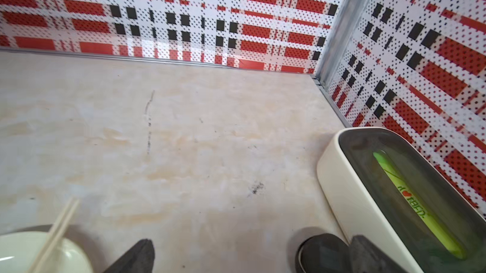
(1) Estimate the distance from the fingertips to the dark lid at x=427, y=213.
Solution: about 0.228 meters
